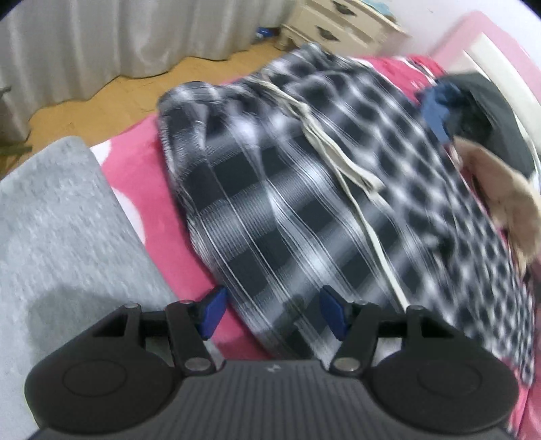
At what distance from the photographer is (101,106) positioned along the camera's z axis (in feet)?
2.32

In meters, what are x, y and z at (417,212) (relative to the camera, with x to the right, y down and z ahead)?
(0.178, -0.025, 0.274)

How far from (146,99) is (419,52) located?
1491mm

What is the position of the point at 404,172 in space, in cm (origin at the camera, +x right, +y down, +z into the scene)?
(17.1, -7.8, 29.0)

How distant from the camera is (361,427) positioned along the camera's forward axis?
0.04 m

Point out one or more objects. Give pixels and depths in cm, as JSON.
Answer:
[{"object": "pink blanket", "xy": [135, 158], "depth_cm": 17.3}, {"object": "cream drawstring", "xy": [342, 158], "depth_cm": 23.2}, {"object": "cream dresser", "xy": [342, 24], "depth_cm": 91.5}, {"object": "grey folded cloth", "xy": [57, 237], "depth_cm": 9.7}]

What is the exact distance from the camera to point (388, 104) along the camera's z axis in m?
0.32

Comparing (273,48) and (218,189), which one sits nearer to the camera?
(218,189)

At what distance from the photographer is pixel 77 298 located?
96 millimetres

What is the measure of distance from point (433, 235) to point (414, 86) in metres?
0.52

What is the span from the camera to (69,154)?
10.9 centimetres

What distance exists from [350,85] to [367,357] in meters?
0.35

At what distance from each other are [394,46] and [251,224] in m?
1.48

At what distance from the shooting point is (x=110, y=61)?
0.66m

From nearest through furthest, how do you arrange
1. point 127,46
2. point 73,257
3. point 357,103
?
point 73,257 → point 357,103 → point 127,46

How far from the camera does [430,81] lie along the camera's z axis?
66.1 cm

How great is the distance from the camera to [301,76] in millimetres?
266

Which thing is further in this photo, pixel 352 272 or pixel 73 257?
pixel 352 272
